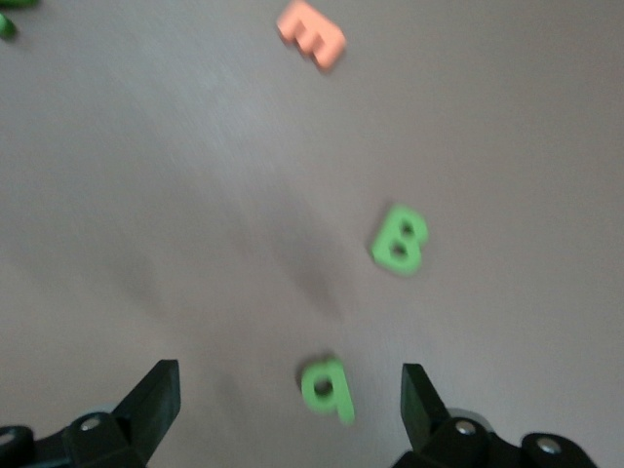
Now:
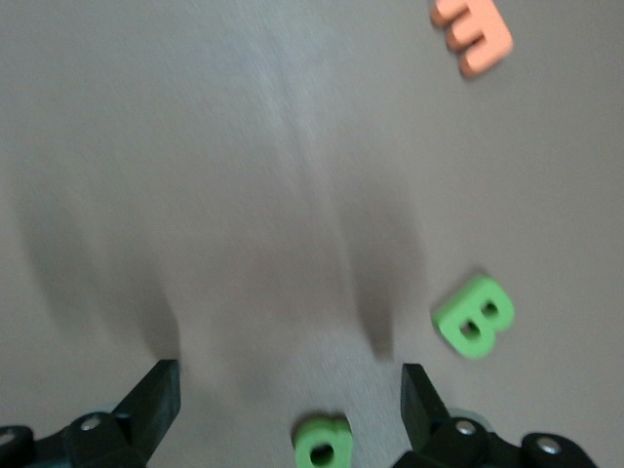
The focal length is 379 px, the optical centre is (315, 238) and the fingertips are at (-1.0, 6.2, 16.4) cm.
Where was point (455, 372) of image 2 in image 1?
[401, 292]
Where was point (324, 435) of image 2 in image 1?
[320, 371]
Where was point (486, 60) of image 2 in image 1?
[329, 56]
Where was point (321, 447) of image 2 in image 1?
[320, 384]
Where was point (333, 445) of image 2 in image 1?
[329, 374]
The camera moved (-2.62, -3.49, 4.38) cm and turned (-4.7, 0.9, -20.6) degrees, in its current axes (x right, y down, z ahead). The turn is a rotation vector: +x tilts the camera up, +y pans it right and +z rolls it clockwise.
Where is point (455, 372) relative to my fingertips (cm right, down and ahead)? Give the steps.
Match in image 1: (401, 292)
Lens distortion: small
With the camera's turn undone = (401, 292) rotated by (4.7, -0.9, 20.6) degrees = (375, 286)
Parallax in y = 286 - 372 = -86 px
Pixels from centre = 286 - 238 = 48 px
Depth = (focal length * move down - pixels from centre * move ahead) / parallax = (379 * (-3.49) - 48 * 4.38) / (-86) = (-1322.71 - 210.24) / (-86) = -1532.95 / (-86) = 17.8 cm
Right of the camera ≈ 6.7 cm
Down from the camera ≈ 6.4 cm
Offset = (right, down, depth) - fingertips = (6.7, 6.4, 17.8) - (-1.0, 6.2, 16.4) = (7.7, 0.2, 1.4) cm
Between the fingers? no
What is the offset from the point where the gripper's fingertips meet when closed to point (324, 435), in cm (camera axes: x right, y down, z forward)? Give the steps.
Match in image 1: (320, 371)
Lens distortion: small
With the camera's turn undone = (320, 371) rotated by (4.7, -0.9, 20.6) degrees = (274, 330)
Parallax in y = 330 - 435 = -105 px
Pixels from centre = 330 - 238 = 92 px
Depth = (focal length * move down - pixels from centre * move ahead) / parallax = (379 * (-3.49) - 92 * 4.38) / (-105) = (-1322.71 - 402.96) / (-105) = -1725.67 / (-105) = 16.4 cm
Right of the camera = (x - centre x) * depth / focal length = (324 - 315) * 16.4 / 379 = 0.4 cm
Down from the camera = (y - centre y) * depth / focal length = (435 - 238) * 16.4 / 379 = 8.5 cm
Offset = (right, down, depth) - fingertips = (0.4, 8.5, 16.4) - (-1.0, 6.2, 16.4) = (1.4, 2.3, 0.0) cm
Between the fingers? no
